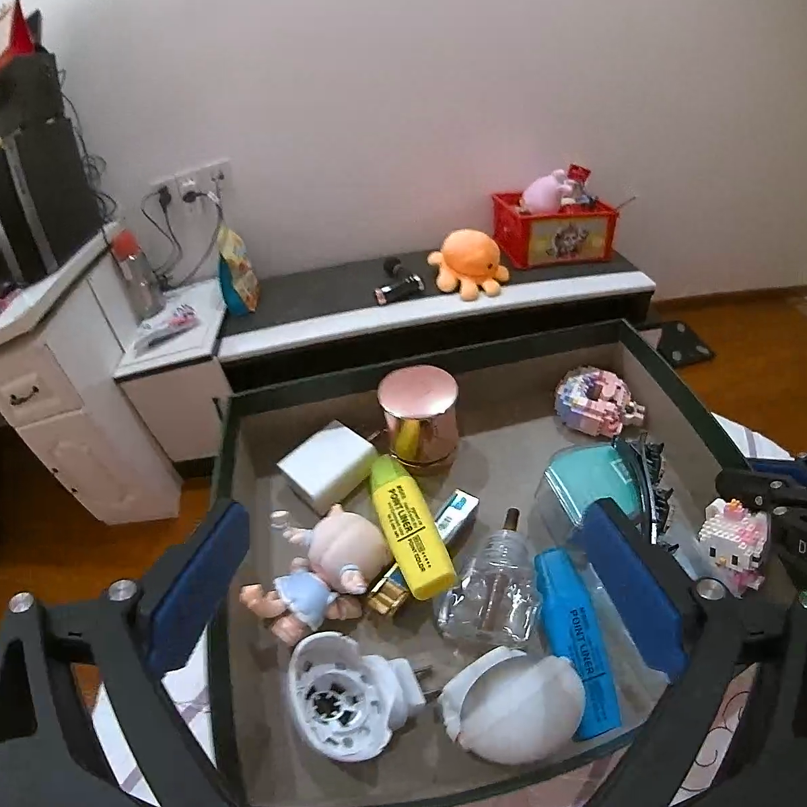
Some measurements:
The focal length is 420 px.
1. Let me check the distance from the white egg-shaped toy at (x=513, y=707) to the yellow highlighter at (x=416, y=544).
around 0.091 m
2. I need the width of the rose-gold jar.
around 0.038 m
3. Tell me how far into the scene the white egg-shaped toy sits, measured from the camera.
around 0.100 m
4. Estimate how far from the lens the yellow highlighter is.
around 0.181 m
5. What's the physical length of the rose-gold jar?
around 0.061 m
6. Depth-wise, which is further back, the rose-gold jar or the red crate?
the red crate
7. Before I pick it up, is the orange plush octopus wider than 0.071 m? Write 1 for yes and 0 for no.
1
